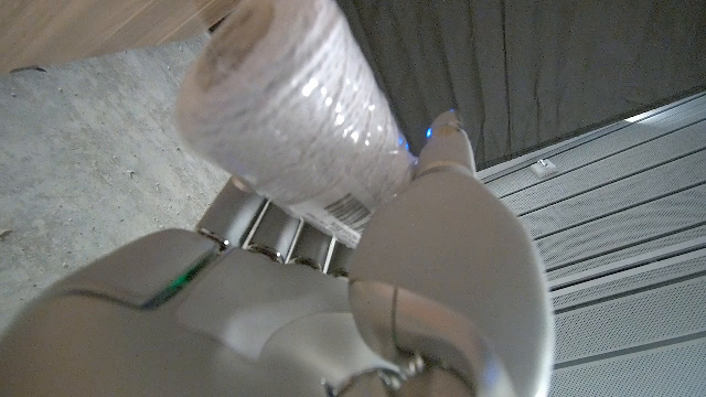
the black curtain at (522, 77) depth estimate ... 32 inches
